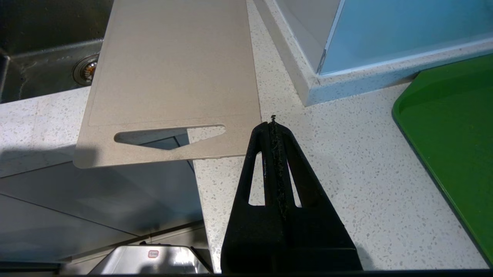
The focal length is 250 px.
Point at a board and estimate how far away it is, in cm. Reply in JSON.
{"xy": [173, 77], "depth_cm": 37.6}
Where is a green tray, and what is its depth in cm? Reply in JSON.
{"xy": [450, 142], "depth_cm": 32.7}
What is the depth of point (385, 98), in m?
0.357
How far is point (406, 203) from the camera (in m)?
0.293
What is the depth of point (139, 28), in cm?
42.4
